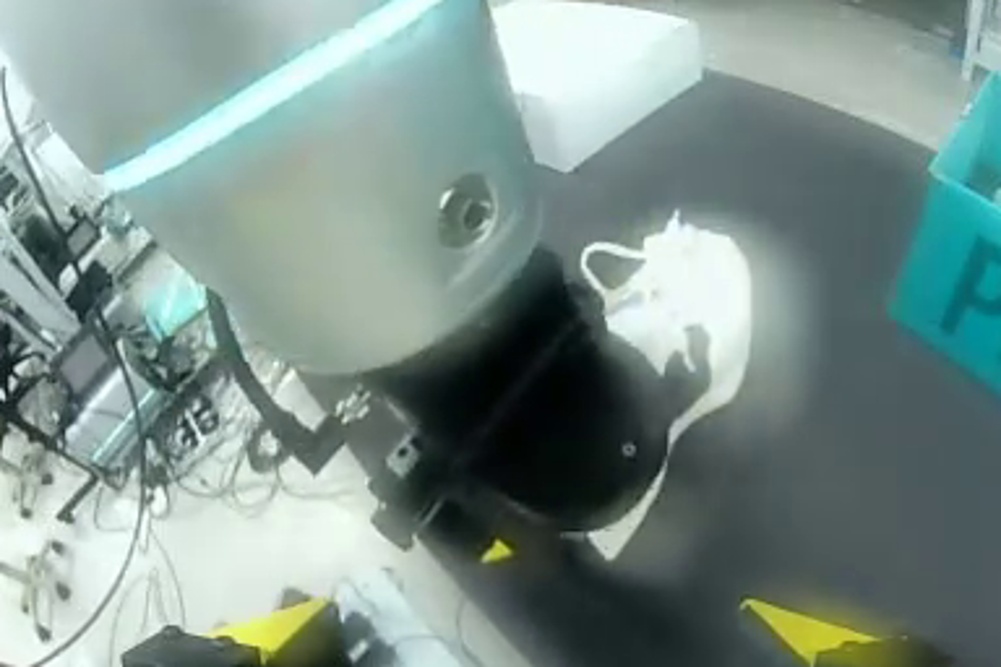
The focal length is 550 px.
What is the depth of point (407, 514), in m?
0.196
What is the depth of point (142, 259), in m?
2.568
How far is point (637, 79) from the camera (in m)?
0.586
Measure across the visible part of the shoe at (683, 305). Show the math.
True size ≈ 13.7 cm
Endpoints: (649, 237), (730, 400)
Apparent size = √((730 − 649)² + (400 − 237)²) = 182 px
